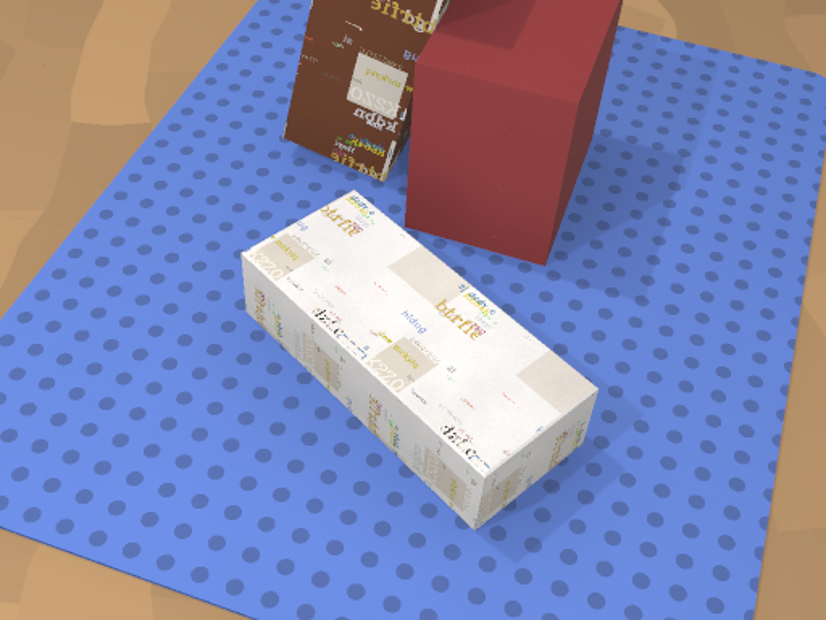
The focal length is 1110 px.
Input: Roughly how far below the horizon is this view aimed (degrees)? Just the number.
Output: 49
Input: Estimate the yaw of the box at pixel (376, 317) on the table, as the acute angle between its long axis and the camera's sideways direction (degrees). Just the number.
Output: 48
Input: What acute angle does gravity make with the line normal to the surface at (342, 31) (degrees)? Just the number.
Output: 90
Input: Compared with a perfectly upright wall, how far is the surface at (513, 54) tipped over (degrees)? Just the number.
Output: 90
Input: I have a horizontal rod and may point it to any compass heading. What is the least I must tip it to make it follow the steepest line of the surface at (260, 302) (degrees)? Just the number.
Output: 90
